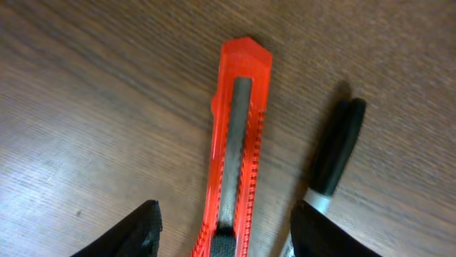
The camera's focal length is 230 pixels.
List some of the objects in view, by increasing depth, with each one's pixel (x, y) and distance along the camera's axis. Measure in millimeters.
red box cutter: [245, 66]; 109 mm
black and white marker: [340, 135]; 115 mm

